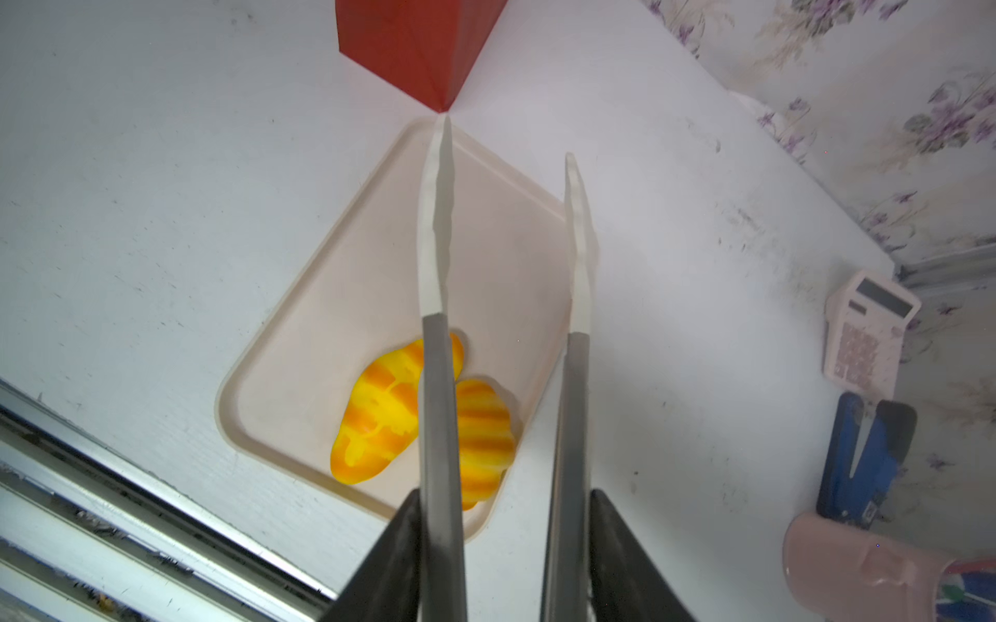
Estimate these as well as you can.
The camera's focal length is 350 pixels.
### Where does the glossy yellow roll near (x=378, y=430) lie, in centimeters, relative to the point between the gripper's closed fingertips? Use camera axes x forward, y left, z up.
(15.2, 8.7, -3.0)

